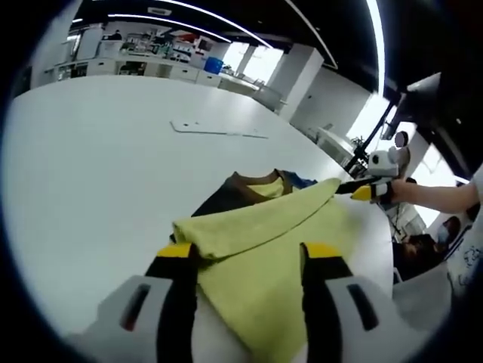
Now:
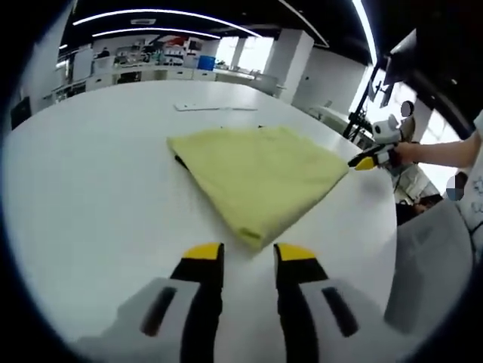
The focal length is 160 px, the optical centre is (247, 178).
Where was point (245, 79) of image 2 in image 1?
[249, 89]
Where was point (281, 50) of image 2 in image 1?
[290, 64]
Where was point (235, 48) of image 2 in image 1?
[243, 54]
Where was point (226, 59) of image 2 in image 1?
[232, 64]
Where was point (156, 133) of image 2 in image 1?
[143, 174]
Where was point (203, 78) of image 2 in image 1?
[207, 82]
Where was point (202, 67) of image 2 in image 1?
[208, 69]
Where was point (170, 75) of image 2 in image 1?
[174, 72]
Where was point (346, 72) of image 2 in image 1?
[350, 97]
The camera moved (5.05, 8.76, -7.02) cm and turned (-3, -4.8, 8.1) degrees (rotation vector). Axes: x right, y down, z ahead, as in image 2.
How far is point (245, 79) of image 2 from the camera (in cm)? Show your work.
Same point in image 1: (249, 89)
Lens distortion: too large to triangulate
Depth by eye ≈ 263.4 cm
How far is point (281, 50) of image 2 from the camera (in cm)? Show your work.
Same point in image 1: (290, 64)
Lens distortion: too large to triangulate
Depth by eye ≈ 334.4 cm
